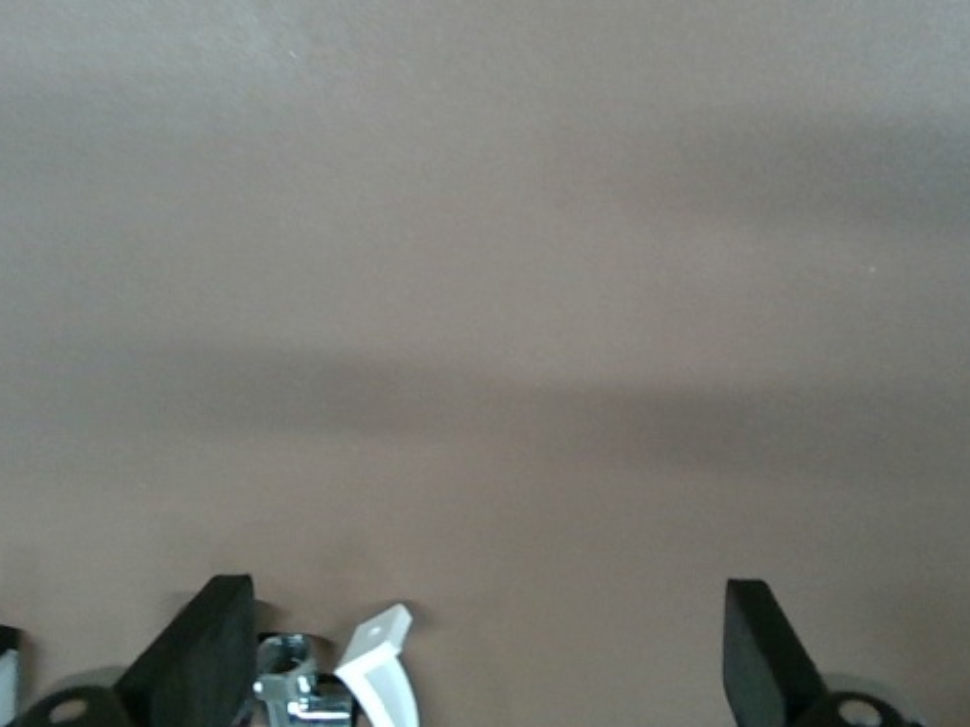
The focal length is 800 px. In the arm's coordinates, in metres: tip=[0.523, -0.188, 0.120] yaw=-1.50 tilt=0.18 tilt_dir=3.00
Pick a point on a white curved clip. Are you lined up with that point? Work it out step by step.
White curved clip: pixel (391, 707)
Going straight down, the gripper lands at: (523, 401)
Gap right in the picture ≈ -0.055 m
Gap up in the picture ≈ -0.123 m
Picture right, in the arm's axes = (cos(yaw), sin(yaw)) = (cos(-1.50), sin(-1.50)) = (0.071, -0.997)
Picture up, in the arm's axes = (-sin(yaw), cos(yaw)) = (0.997, 0.071)
Move = gap right × picture right + gap up × picture up = -0.055 × (0.071, -0.997) + (-0.123) × (0.997, 0.071) = (-0.127, 0.046) m
New position = tip + move = (0.523, -0.188) + (-0.127, 0.046) = (0.396, -0.142) m
Length of the move = √((-0.127)² + 0.046²) = 0.135 m
Lined up (within 0.02 m)? 0.135 ≥ 0.02, so no
